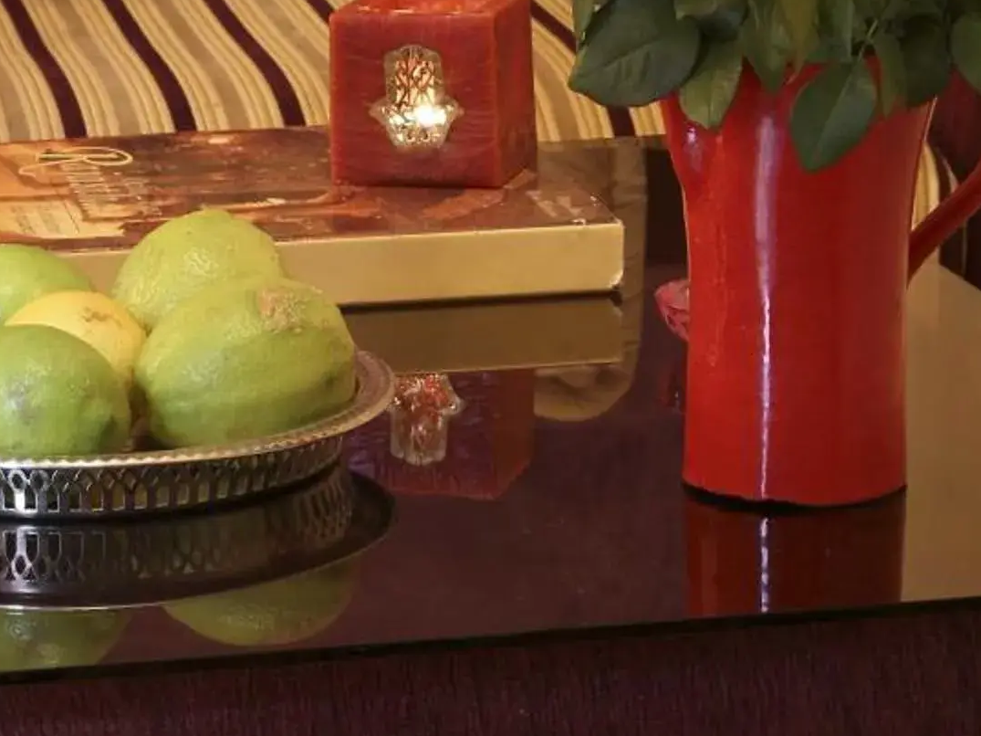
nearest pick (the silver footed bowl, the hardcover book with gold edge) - the silver footed bowl
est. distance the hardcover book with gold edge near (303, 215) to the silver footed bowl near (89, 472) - 0.47 m
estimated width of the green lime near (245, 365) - 0.07 m
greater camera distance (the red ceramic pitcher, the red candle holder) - the red candle holder
